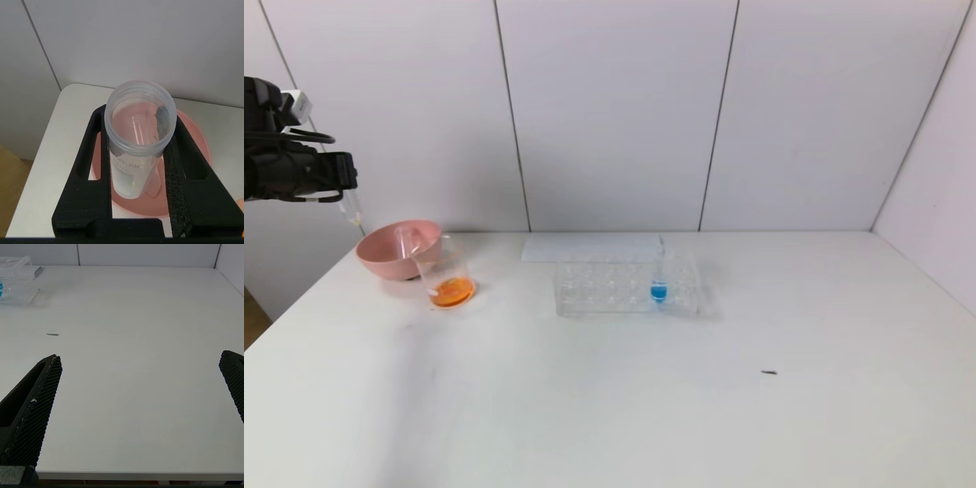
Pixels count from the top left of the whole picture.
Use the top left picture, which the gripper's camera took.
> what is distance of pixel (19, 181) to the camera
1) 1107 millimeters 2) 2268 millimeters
1
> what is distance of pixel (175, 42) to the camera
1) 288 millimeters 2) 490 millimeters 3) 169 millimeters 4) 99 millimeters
1
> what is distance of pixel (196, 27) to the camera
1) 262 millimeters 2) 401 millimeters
1
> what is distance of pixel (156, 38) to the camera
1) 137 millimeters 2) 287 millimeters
2
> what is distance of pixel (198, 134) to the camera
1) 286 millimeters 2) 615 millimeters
1
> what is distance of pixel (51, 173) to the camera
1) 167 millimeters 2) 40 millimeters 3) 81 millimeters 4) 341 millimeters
4
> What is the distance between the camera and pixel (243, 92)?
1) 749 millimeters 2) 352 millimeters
2
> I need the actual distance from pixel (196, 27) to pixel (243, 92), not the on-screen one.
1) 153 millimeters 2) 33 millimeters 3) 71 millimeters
1
